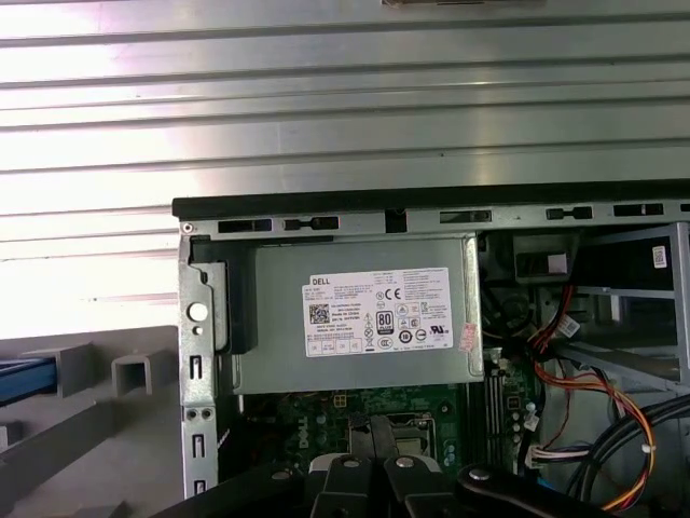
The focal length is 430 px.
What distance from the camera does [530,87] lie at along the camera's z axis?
1.285ft

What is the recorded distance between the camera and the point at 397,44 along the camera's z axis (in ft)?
1.279

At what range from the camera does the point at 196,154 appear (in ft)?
1.256

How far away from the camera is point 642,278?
0.255 metres

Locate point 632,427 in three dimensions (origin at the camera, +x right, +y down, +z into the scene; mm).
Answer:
(198, 113, 291)

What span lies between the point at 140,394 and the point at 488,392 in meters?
0.300

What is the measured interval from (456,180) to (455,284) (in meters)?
0.190

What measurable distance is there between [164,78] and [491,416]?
0.413 metres

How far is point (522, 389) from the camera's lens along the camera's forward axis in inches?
14.25

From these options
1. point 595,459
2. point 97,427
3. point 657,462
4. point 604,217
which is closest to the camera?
point 604,217

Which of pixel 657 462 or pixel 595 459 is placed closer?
pixel 595 459

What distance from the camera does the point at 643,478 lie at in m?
0.288

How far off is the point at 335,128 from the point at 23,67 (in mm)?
288

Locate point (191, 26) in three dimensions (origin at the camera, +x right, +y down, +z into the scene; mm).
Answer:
(-141, -217, 386)

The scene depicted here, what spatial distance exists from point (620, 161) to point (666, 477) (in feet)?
0.928

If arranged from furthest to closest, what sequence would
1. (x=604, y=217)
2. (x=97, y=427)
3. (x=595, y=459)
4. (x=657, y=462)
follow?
1. (x=657, y=462)
2. (x=97, y=427)
3. (x=595, y=459)
4. (x=604, y=217)

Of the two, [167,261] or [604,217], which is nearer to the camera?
[604,217]

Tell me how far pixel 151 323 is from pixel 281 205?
23.1 cm

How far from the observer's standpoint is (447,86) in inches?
15.36

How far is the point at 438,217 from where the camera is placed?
216 mm

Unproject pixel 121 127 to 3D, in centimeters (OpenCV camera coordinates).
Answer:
(-20.2, -12.3, 38.2)

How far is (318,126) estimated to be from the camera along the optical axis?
15.20 inches

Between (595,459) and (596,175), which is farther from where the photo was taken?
(596,175)
